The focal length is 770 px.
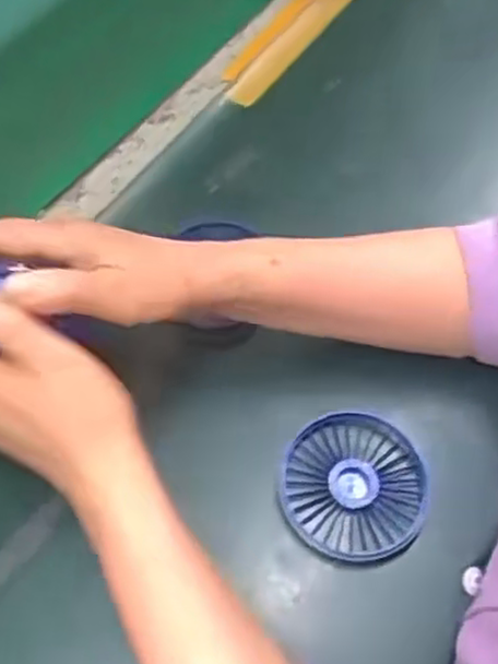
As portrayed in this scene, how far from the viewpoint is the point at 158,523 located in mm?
381

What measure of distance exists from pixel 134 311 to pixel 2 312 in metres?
0.069

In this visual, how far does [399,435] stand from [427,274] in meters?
0.104

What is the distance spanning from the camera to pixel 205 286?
0.423m

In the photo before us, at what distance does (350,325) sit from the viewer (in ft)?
1.509

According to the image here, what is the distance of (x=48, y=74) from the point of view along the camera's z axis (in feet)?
2.384

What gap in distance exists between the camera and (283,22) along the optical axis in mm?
659

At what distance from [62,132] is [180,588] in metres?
0.509

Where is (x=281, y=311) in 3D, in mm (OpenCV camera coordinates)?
(19, -12, 451)

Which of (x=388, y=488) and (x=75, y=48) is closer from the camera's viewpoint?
(x=388, y=488)

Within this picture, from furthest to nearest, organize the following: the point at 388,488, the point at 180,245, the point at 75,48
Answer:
the point at 75,48 > the point at 388,488 > the point at 180,245

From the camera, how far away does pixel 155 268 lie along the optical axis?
410 millimetres

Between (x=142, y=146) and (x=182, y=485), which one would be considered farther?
(x=142, y=146)

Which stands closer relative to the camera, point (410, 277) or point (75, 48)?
point (410, 277)

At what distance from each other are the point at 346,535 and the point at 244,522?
71 mm

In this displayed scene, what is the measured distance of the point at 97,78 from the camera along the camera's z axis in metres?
0.779

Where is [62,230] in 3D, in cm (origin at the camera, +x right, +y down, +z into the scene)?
(-10.1, -5.5, 41.3)

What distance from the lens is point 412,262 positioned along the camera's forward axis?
461mm

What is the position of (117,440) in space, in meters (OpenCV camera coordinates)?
(-0.065, 0.053, 0.381)

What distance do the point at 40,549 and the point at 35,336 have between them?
5.69 inches

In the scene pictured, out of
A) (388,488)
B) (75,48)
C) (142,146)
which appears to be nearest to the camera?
(388,488)

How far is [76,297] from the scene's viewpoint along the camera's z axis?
392 millimetres

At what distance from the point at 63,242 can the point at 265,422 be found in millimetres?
184
